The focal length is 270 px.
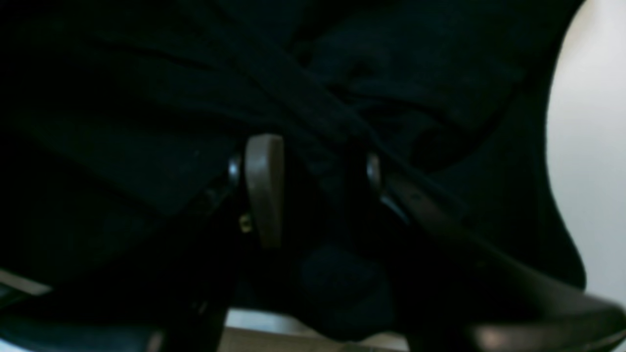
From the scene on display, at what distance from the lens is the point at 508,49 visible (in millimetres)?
126

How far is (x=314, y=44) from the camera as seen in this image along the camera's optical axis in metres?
0.126

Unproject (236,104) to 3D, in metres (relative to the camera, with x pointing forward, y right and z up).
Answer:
(0.122, -0.035, 0.033)

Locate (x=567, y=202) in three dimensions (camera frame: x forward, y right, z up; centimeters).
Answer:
(13.6, 13.0, -1.3)

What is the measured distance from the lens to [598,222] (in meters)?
0.136

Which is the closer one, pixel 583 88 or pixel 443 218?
pixel 443 218

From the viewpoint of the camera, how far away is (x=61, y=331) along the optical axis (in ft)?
0.124

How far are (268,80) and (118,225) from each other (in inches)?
3.73

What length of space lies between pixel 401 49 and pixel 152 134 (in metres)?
0.123

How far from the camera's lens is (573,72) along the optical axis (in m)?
0.133

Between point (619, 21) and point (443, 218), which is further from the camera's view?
point (619, 21)

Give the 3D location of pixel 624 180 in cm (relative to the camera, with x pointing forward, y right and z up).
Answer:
(13.4, 15.9, -0.2)

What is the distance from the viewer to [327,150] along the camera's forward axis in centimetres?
11.9

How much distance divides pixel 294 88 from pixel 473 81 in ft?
0.276

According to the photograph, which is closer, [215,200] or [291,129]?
[215,200]

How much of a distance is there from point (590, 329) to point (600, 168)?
0.473 ft

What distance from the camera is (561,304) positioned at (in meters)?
0.043

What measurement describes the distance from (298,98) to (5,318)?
10.5 centimetres

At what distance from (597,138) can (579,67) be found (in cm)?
3.7

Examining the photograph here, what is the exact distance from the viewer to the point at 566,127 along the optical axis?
134 mm

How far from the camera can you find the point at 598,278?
0.137m
